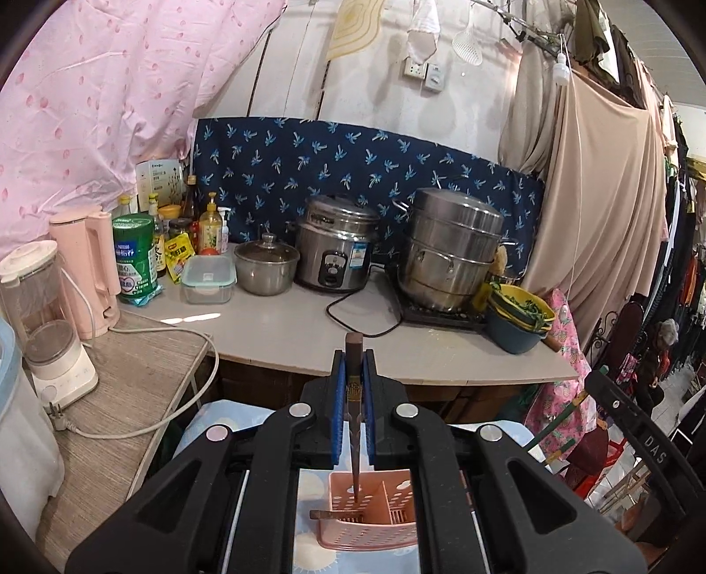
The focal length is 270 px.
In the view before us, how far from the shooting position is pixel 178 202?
2.734 feet

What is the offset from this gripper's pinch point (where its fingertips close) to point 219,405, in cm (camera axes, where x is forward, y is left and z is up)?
(28.2, 24.4, -18.2)

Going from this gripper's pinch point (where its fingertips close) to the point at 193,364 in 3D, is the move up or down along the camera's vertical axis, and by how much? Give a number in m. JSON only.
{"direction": "down", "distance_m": 0.103}

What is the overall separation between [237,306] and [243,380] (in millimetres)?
200

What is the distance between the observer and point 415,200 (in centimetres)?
73.4

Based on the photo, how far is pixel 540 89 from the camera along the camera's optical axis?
71.9 centimetres

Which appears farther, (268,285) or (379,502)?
(268,285)

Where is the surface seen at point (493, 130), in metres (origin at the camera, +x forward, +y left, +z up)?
(0.965, -0.637, 0.706)

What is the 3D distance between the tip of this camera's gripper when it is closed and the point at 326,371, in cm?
41.2

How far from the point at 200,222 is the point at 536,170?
136.1cm

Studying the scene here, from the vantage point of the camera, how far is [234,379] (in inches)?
25.65

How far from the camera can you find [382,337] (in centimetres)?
66.6

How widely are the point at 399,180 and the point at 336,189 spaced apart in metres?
0.234

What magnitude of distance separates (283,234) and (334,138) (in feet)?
1.360

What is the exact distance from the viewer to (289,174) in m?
0.915

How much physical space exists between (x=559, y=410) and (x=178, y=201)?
161.6cm

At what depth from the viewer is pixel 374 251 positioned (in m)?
1.080

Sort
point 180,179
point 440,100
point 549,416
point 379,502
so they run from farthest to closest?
point 440,100, point 180,179, point 549,416, point 379,502

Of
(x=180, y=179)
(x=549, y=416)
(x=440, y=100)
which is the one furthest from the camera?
(x=440, y=100)

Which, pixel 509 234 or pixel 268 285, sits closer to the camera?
pixel 268 285

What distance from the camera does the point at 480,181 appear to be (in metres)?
0.944

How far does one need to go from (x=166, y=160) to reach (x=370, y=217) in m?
0.757

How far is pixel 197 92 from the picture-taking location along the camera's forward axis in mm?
627

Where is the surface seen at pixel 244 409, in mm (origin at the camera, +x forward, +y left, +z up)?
(422, 196, -221)

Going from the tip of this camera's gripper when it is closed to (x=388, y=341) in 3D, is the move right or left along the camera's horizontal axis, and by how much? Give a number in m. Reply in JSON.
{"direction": "right", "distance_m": 0.085}

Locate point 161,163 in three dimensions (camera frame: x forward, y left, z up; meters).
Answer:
(0.690, 0.662, 0.423)
